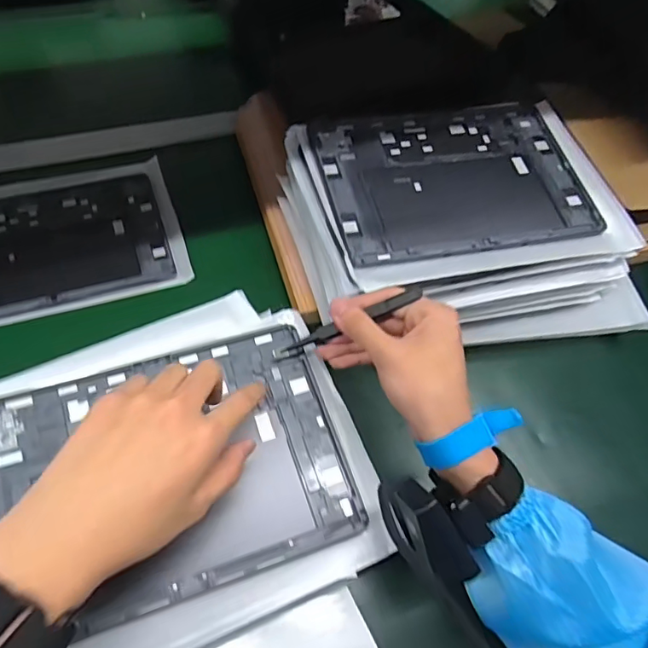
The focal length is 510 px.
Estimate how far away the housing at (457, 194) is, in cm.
49.5
